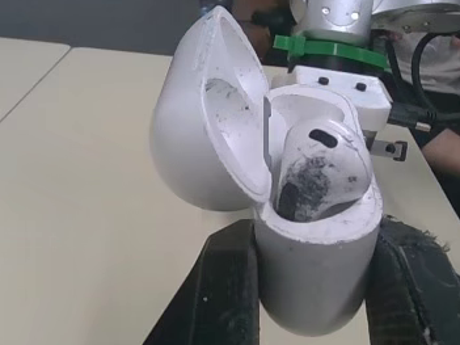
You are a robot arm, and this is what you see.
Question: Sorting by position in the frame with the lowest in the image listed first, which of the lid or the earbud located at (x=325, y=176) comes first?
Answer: the earbud

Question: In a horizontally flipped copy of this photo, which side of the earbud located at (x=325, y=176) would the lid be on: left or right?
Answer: right

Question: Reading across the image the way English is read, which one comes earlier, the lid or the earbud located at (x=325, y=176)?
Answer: the lid

